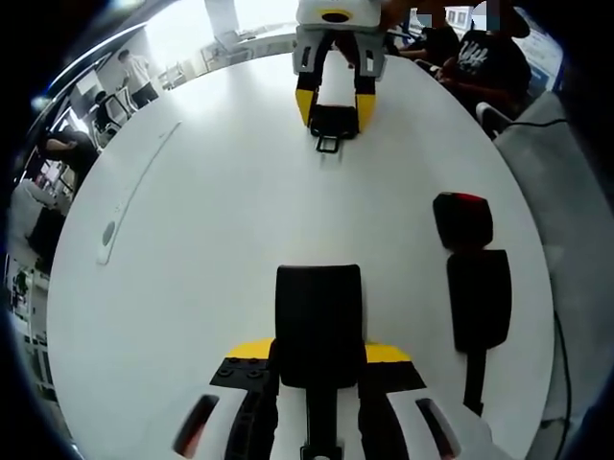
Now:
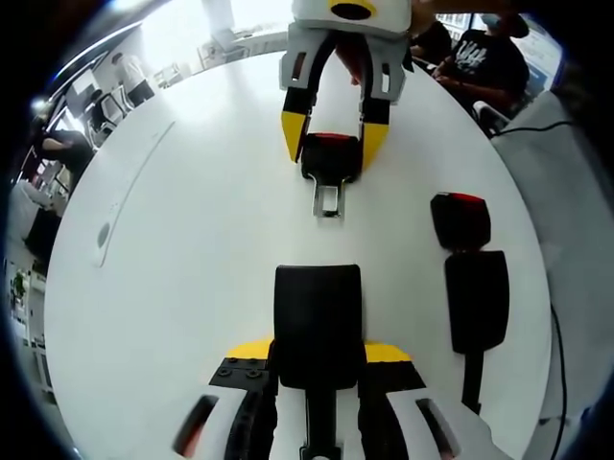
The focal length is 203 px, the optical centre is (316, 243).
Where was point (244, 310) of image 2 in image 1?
[245, 307]
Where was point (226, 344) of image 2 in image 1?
[228, 343]
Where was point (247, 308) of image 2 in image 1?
[248, 306]
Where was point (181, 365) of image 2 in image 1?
[182, 362]
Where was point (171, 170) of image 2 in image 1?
[176, 169]
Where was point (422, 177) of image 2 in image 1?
[427, 176]
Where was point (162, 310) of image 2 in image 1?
[165, 307]
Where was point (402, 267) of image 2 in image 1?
[405, 267]
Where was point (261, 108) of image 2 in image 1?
[266, 108]
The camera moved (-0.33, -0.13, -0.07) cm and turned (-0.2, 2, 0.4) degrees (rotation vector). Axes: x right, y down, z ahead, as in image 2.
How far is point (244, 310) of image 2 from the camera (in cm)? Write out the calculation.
Same point in image 1: (245, 307)
Lens distortion: too large to triangulate
Depth by eye ≈ 13.2 cm
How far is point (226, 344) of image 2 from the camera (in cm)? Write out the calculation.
Same point in image 1: (228, 343)
Lens distortion: too large to triangulate
Depth by eye ≈ 12.2 cm
